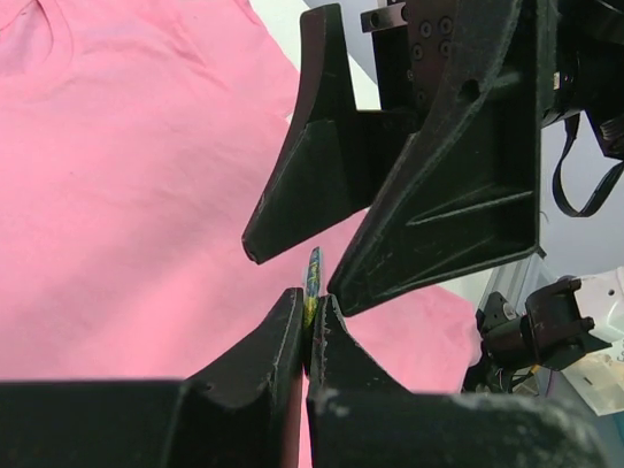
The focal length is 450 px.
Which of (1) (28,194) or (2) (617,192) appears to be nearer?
(1) (28,194)

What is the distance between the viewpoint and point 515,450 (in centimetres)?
3.0

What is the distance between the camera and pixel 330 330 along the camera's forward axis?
0.106 meters

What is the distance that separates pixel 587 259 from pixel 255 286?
635 millimetres

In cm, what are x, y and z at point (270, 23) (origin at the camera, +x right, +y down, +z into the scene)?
(-5.8, -29.9, 65.3)

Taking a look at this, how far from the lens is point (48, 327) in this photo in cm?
31.7

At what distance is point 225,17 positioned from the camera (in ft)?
1.952

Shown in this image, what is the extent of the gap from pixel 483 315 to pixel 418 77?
1.652 ft

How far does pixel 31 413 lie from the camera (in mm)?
33

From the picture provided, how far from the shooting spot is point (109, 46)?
0.463 meters

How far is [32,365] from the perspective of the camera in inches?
11.84

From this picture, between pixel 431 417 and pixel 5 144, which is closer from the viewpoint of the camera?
pixel 431 417

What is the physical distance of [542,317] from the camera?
0.505 meters

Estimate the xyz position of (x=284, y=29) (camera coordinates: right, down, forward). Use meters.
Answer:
(-0.039, -0.297, 0.667)

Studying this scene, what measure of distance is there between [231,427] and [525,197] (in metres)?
0.148

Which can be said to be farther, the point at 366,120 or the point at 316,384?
the point at 366,120

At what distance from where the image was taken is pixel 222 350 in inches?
15.03

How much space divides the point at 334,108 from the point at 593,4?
11.5 centimetres

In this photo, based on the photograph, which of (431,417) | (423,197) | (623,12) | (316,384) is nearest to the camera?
(431,417)

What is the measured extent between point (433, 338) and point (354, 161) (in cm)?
36.3

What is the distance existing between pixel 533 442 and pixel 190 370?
0.358 m

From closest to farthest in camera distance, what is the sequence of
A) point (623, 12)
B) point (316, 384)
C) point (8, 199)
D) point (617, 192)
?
1. point (316, 384)
2. point (623, 12)
3. point (8, 199)
4. point (617, 192)

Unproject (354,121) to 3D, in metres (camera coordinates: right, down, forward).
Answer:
(0.021, -0.054, 0.218)
